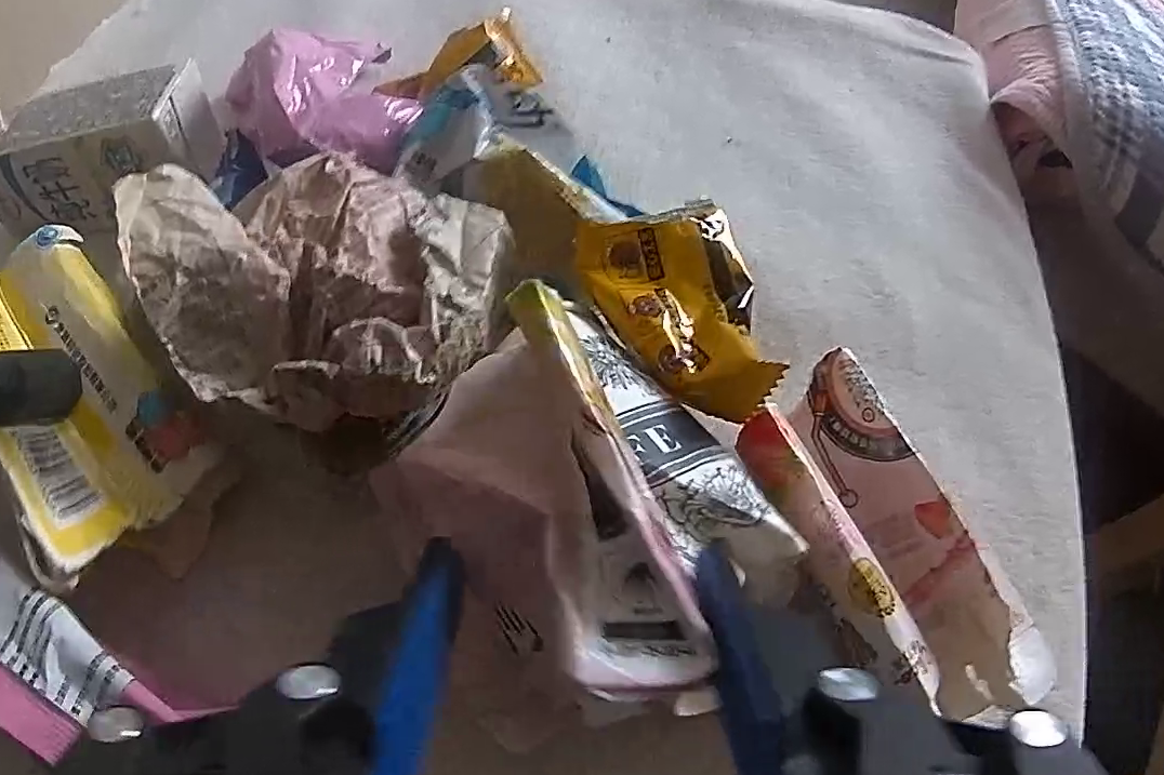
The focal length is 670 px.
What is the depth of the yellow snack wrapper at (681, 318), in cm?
16.6
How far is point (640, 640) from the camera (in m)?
0.103
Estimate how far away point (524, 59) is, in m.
0.227
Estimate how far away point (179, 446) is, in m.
0.158
